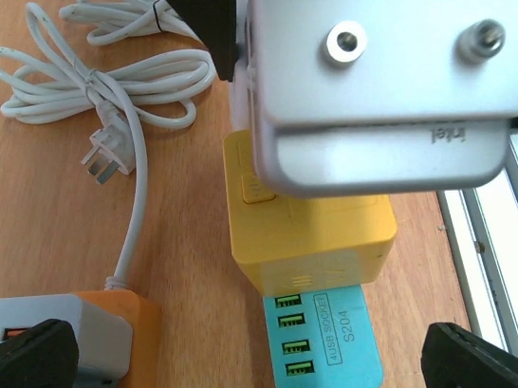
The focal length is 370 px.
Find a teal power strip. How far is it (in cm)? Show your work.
Location: (336, 352)
Edges: (271, 353), (374, 338)
Size in pixels = sqrt((374 - 271)^2 + (353 - 338)^2) = 104 px
True size: about 4.8 cm
Distance from the camera = focal length * true size / size in pixels = 370 * 4.8 / 104 = 17.1 cm
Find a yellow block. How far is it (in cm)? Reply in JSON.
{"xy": [312, 238], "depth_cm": 13.2}
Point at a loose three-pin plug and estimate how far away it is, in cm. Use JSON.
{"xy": [99, 162], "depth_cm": 25.5}
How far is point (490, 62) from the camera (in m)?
0.05
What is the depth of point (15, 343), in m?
0.08
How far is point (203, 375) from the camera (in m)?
0.20
